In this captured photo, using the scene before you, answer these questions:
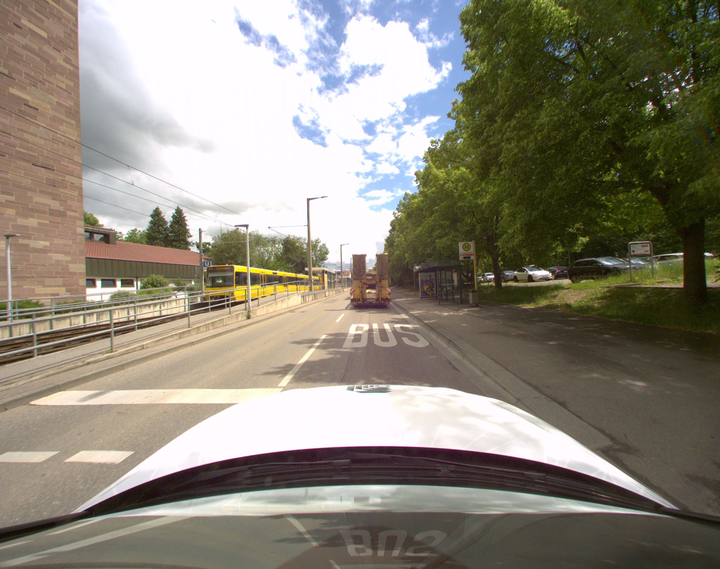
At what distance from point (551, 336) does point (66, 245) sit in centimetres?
2931

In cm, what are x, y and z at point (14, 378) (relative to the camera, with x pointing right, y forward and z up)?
(-559, 429, -150)

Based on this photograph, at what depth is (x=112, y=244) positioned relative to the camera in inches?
1221

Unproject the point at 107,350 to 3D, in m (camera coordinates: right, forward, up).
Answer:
(-5.49, 5.75, -1.42)

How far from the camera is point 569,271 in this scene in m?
19.4

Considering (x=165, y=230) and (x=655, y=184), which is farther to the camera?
(x=165, y=230)

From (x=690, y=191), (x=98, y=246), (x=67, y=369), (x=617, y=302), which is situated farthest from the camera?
(x=98, y=246)

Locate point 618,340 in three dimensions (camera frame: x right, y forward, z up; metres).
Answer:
(5.27, 5.59, -1.18)

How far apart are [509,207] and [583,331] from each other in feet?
12.3

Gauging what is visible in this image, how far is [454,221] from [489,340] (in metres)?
14.8

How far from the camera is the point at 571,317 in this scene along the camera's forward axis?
8.68 metres

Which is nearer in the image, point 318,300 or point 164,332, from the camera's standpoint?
point 164,332

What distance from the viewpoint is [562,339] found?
5989mm

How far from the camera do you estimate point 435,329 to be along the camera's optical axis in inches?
315

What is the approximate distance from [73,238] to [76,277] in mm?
2835

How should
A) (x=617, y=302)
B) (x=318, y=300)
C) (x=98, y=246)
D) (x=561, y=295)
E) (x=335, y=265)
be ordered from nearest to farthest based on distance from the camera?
(x=617, y=302) < (x=561, y=295) < (x=318, y=300) < (x=98, y=246) < (x=335, y=265)

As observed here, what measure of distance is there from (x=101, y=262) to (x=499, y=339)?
3229 centimetres

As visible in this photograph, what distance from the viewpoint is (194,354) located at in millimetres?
6045

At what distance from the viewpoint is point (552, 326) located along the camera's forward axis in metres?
7.42

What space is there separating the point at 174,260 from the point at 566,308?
1543 inches

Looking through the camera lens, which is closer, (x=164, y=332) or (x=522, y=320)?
(x=164, y=332)

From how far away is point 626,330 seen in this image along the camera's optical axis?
6.38 m

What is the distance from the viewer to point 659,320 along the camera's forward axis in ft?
23.2
